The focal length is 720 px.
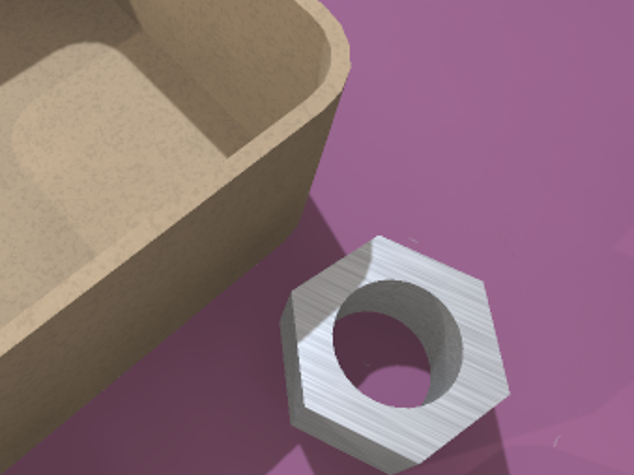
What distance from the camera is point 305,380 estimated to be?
0.135 m

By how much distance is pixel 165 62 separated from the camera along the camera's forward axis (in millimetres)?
179

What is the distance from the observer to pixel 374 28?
198 millimetres

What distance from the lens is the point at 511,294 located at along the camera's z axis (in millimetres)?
172

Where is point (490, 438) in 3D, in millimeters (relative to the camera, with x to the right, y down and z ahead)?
(35, 42, 158)

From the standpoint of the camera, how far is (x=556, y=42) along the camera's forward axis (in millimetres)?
205

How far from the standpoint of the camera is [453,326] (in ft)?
0.480

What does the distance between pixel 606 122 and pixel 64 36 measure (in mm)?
142

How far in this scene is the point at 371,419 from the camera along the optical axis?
0.440 feet

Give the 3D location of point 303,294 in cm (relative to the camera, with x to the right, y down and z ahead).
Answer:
(-0.3, 1.1, 14.2)

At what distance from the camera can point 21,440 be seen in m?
0.130

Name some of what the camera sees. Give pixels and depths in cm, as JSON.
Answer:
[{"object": "nut", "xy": [440, 330], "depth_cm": 15.2}]
